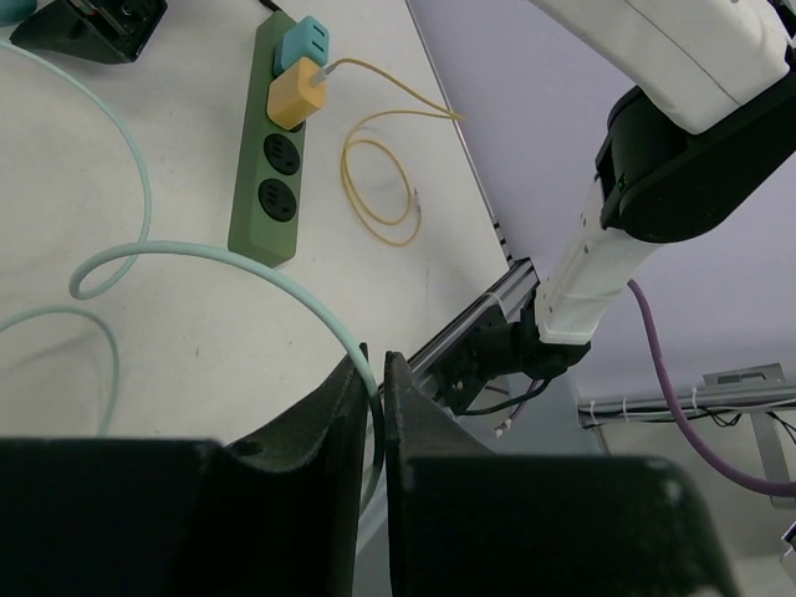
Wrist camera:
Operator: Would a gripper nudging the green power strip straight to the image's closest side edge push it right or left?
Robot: Left
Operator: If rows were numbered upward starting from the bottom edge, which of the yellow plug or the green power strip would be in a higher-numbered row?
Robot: The yellow plug
